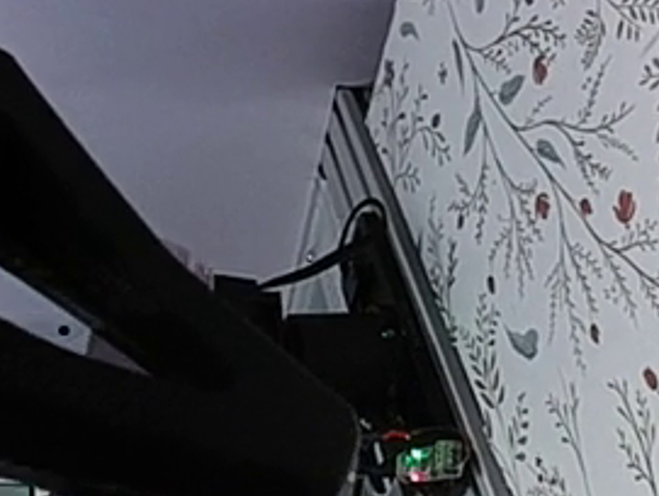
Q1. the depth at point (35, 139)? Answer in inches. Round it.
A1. 4 inches or so.

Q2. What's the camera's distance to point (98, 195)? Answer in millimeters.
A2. Around 102 millimeters.

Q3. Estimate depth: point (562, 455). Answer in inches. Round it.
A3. I'd estimate 12 inches.

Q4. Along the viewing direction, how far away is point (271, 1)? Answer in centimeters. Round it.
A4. The camera is 54 centimeters from point (271, 1).

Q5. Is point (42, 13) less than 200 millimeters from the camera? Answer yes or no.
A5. no

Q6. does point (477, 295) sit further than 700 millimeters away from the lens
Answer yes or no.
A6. no

